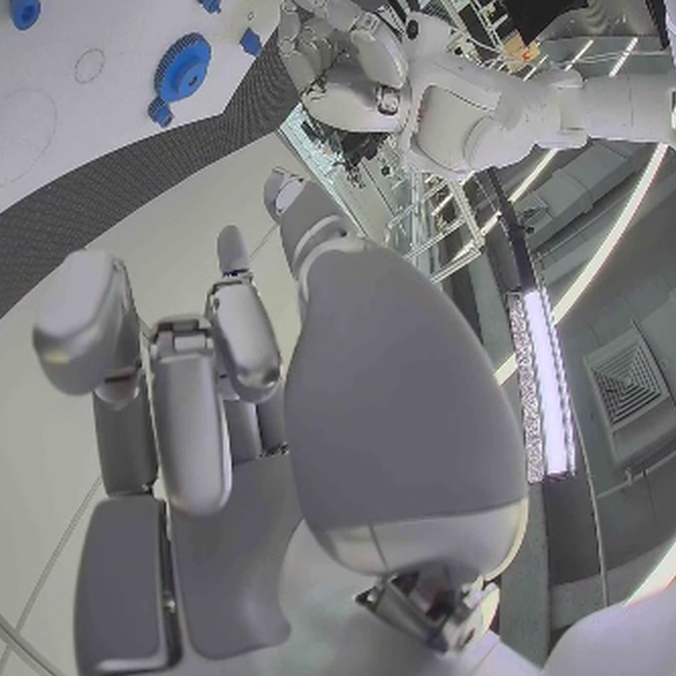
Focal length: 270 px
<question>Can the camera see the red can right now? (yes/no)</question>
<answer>no</answer>
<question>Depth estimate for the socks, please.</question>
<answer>can't see any socks</answer>
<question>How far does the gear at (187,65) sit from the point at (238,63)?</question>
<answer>13.1cm</answer>
